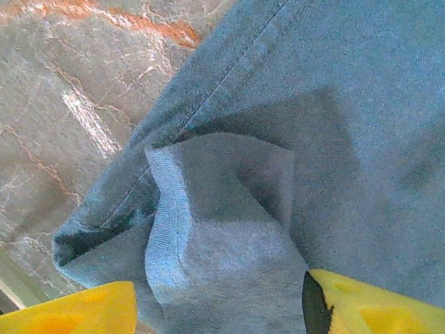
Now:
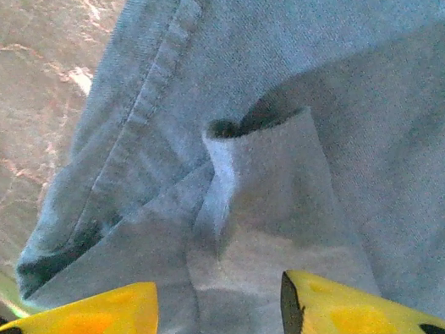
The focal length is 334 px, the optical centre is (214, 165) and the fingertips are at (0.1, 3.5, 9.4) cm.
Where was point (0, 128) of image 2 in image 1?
[77, 167]
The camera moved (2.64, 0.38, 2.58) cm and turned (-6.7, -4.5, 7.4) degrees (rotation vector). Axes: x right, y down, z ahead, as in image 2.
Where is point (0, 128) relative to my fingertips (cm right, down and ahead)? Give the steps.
Match in image 1: (77, 167)
Lens distortion: small
With the camera's turn undone = (77, 167) rotated by (6.7, 4.5, -7.4) degrees = (105, 144)
Parallax in x = 105 - 0 = 105 px
Pixels from centre = 105 - 214 = -109 px
Depth = (focal length * move right - pixels from centre * move ahead) / parallax = (334 * 2.64 - (-109) * 2.58) / 105 = (881.76 - (-281.22)) / 105 = 1162.98 / 105 = 11.1 cm
Right of the camera = (x - centre x) * depth / focal length = (0 - 214) * 11.1 / 334 = -7.1 cm
Down from the camera = (y - centre y) * depth / focal length = (128 - 165) * 11.1 / 334 = -1.2 cm
Offset = (right, down, depth) - fingertips = (-7.1, -1.2, 11.1) - (0.1, 3.5, 9.4) = (-7.2, -4.7, 1.7) cm
Between the fingers? no
